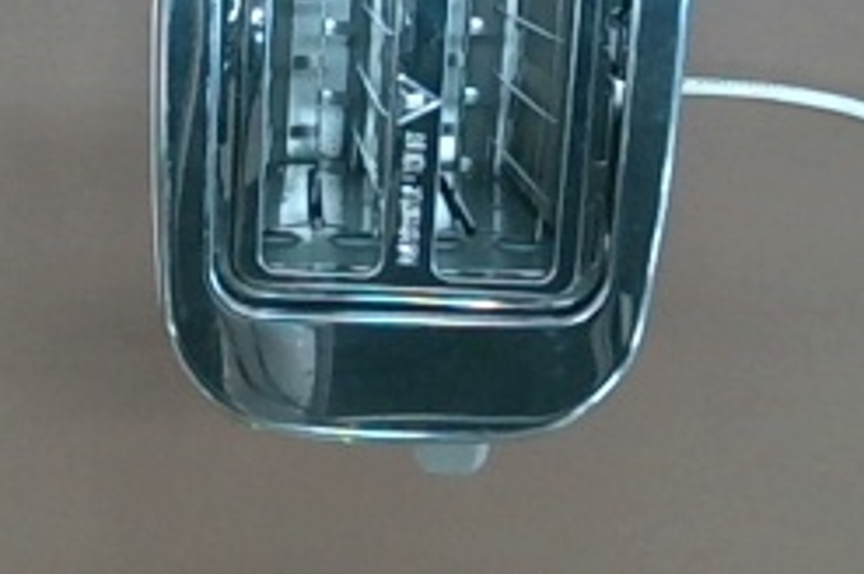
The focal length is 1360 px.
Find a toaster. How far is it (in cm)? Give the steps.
Pixel: (428, 75)
Endpoints: (159, 12), (687, 39)
Size in pixels = sqrt((687 - 159)^2 + (39 - 12)^2) = 529 px
Real size ≈ 15.5 cm
Depth = focal length * real size / size in pixels = 1360 * 15.5 / 529 = 39.8 cm
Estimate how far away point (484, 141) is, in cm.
46.0
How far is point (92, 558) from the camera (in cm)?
61.2
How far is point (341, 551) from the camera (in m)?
0.612
